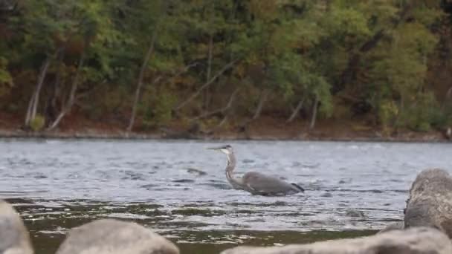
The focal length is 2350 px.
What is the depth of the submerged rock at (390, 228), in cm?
2381.2
